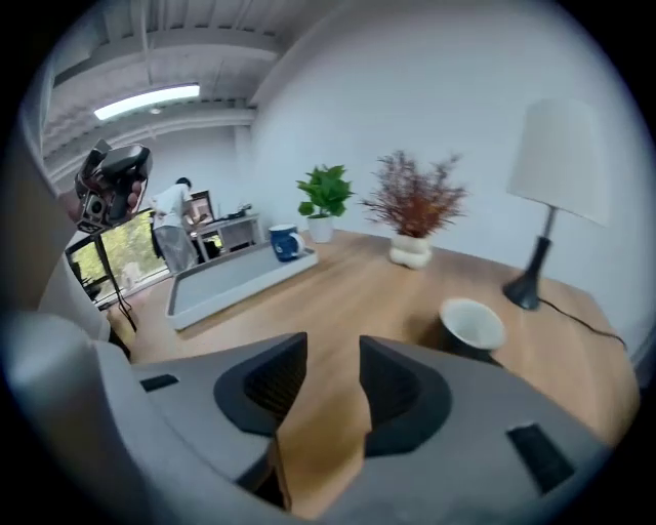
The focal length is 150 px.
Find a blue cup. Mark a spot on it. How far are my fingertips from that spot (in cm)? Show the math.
Where the fingertips would meet: pixel (318, 333), depth: about 10.7 cm
Blue cup: pixel (285, 241), depth: about 38.2 cm
Forward = object depth - fingertip depth = 38.2 - 10.7 = 27.5 cm
Right of the fingertips: about -10.2 cm
Down from the fingertips: about -10.2 cm
Straight-line distance = sqrt(forward^2 + right^2 + down^2) = sqrt(27.5^2 + (-10.2)^2 + (-10.2)^2) = 31.1 cm
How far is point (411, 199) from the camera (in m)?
0.291
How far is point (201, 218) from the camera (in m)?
2.643
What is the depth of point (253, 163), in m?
2.357
